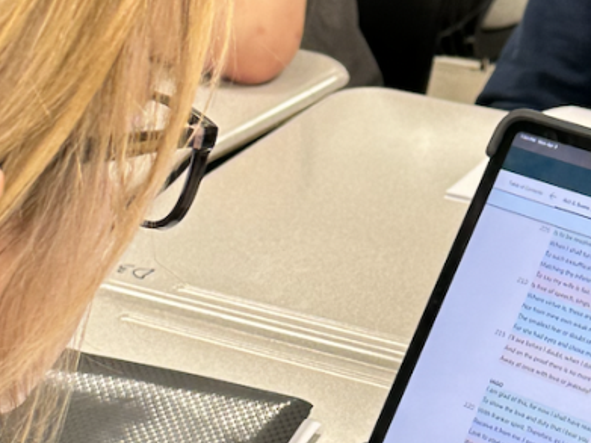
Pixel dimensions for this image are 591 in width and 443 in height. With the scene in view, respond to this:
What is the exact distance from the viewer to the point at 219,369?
39.0 inches

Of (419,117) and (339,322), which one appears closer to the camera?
(339,322)

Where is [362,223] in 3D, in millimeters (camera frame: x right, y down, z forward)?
(65, 2, 1219)

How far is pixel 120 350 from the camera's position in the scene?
1.01m

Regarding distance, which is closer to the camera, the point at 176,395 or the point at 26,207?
the point at 26,207

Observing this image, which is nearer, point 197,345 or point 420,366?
point 420,366

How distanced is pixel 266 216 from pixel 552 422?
0.52 m

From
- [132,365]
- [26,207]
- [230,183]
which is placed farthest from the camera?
[230,183]

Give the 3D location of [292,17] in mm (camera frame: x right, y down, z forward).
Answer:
(-3, -257, 1600)

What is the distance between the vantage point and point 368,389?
3.15ft

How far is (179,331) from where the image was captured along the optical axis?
1.04 m

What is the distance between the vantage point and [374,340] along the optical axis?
102 cm

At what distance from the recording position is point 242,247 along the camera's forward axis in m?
1.17

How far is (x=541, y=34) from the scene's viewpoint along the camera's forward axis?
179 cm

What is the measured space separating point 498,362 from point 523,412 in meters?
0.04

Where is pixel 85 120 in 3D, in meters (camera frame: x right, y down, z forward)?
(-0.08, -0.04, 0.50)

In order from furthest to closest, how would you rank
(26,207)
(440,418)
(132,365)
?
(132,365), (440,418), (26,207)

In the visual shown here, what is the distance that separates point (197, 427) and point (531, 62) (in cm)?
107

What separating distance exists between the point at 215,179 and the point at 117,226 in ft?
2.33

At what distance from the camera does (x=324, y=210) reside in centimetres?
124

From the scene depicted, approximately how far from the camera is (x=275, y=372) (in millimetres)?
985

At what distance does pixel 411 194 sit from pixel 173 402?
466 mm

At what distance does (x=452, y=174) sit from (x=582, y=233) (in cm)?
55
